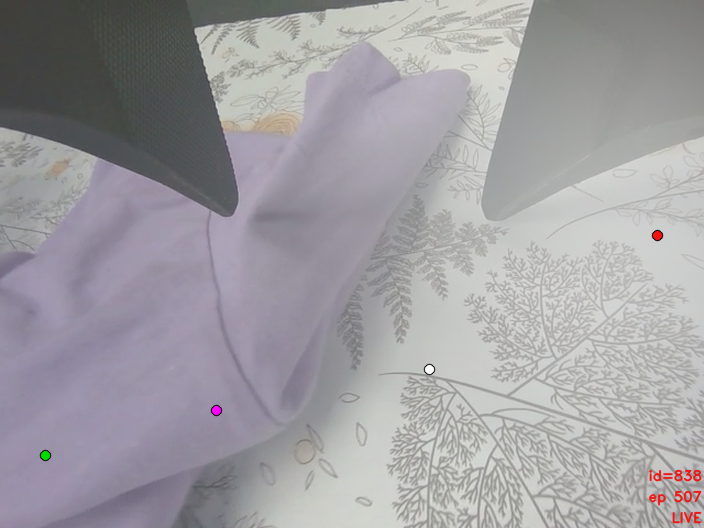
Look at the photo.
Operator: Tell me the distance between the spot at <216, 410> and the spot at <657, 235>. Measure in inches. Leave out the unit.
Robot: 5.6
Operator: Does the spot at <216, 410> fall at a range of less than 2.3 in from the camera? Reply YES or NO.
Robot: NO
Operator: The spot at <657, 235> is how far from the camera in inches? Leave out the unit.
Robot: 5.2
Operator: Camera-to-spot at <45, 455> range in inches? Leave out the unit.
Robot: 5.0
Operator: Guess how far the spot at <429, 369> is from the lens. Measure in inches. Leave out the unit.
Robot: 5.3
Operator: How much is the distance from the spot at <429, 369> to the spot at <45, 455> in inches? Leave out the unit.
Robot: 4.7
